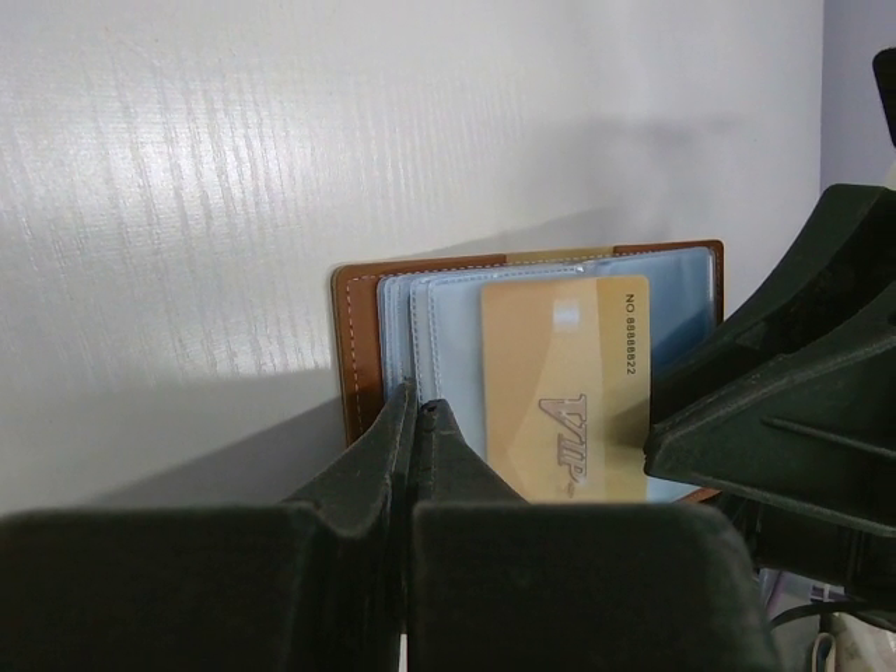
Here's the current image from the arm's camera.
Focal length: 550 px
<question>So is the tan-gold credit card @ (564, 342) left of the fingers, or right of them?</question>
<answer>right</answer>
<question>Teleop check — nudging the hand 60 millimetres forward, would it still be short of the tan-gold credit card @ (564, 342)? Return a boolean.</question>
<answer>false</answer>
